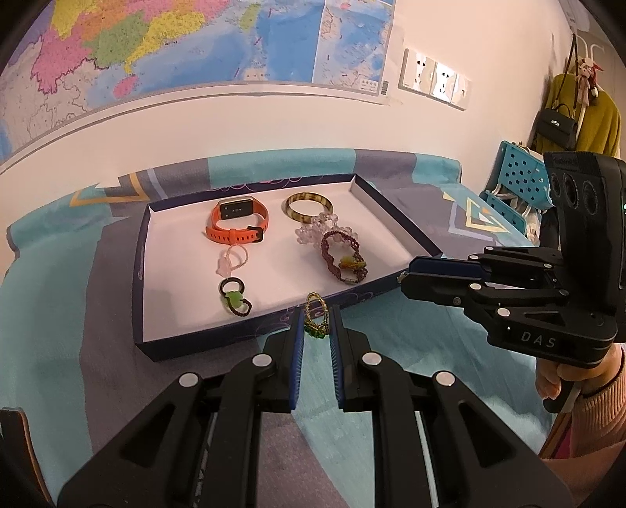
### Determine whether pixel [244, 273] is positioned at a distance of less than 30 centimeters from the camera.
yes

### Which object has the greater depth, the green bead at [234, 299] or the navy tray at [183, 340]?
the green bead

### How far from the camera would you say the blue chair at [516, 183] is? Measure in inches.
24.3 inches

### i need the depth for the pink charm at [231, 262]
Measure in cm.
22.9 centimeters

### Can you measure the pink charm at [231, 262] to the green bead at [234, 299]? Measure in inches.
2.1 inches

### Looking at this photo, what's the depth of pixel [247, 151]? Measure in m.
0.339 meters

